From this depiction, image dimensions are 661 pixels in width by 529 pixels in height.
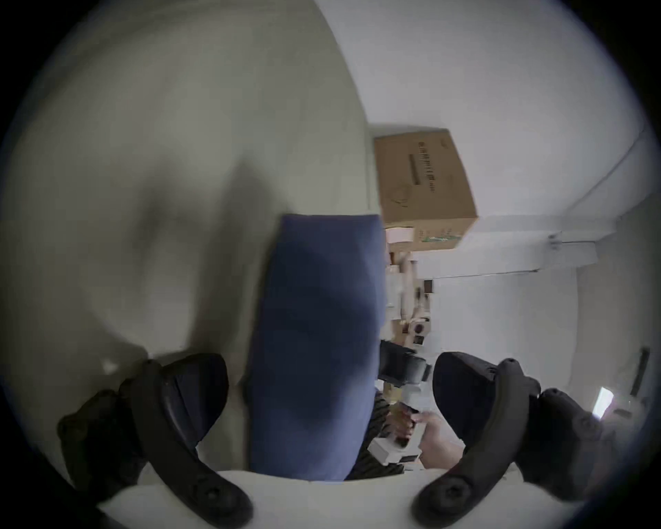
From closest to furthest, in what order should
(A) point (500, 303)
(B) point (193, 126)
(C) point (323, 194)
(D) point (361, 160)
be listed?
(B) point (193, 126)
(C) point (323, 194)
(D) point (361, 160)
(A) point (500, 303)

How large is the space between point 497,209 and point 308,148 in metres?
2.488

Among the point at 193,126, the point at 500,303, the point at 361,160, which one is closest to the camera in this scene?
the point at 193,126

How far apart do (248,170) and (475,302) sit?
3655mm

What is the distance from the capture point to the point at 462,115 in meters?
0.707

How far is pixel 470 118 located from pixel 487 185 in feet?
2.760

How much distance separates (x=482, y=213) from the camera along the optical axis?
1783mm

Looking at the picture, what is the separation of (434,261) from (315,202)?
3.248 meters

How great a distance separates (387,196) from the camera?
3.001 feet

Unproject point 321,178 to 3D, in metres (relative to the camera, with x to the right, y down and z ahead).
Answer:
(-0.009, -0.087, 0.184)

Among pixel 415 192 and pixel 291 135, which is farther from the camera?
pixel 415 192

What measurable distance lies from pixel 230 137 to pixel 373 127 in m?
1.170

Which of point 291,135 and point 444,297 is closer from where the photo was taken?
point 291,135

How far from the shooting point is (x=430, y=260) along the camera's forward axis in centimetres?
292.8

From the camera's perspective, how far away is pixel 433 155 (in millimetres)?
870

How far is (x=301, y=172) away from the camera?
144mm

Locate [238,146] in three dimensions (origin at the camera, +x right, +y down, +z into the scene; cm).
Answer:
(-4.7, -6.1, 8.1)

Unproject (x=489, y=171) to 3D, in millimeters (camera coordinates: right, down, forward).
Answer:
(1262, -747, 1102)

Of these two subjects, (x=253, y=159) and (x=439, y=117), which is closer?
(x=253, y=159)

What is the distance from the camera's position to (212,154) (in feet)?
0.221

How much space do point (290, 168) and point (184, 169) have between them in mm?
85

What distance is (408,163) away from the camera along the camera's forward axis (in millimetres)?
913

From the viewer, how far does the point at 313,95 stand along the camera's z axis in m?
0.167
